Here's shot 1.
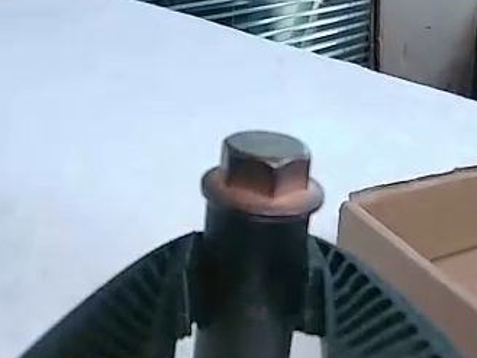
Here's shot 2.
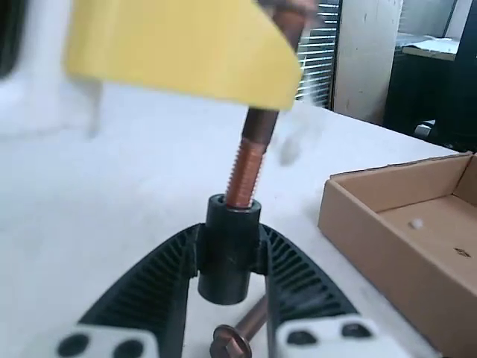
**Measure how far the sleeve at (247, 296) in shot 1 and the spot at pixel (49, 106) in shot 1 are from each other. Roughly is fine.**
14 inches

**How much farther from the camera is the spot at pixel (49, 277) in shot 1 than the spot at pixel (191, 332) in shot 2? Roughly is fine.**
4 inches

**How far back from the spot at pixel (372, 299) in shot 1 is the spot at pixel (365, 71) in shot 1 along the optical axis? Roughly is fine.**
17 inches

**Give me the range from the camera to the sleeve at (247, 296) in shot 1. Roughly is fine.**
5 inches

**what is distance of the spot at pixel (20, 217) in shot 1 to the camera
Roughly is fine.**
13 inches

